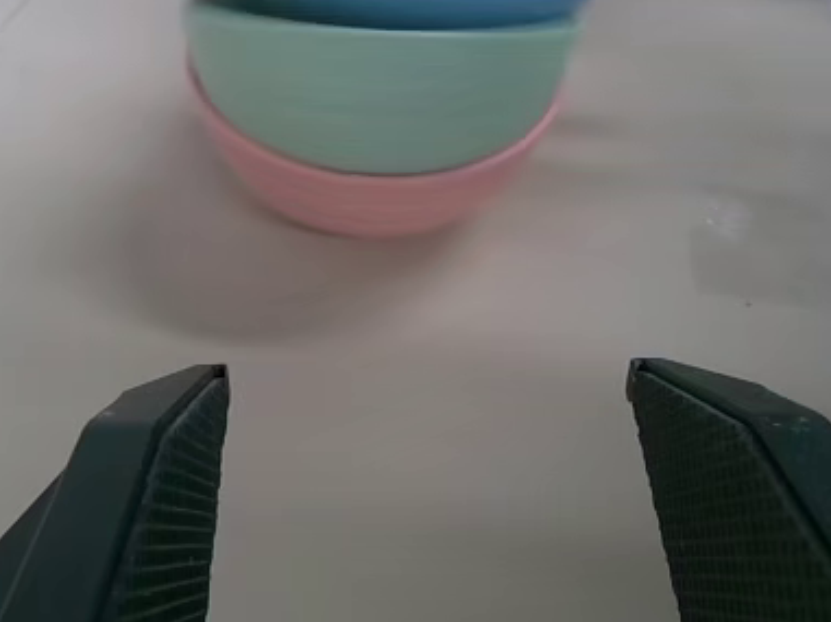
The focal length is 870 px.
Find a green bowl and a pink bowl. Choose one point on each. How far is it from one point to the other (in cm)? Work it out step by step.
Green bowl: at (339, 99), depth ≈ 24.2 cm
Pink bowl: at (330, 201), depth ≈ 27.2 cm
Difference across the image ≈ 2.5 cm
Depth difference = 27.2 - 24.2 = 3.0 cm
Distance = √(difference across the image² + depth difference²) = √(2.5² + 3.0²) = 3.9 cm
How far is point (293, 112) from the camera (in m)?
0.249
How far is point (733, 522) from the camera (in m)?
0.075
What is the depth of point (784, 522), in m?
0.067
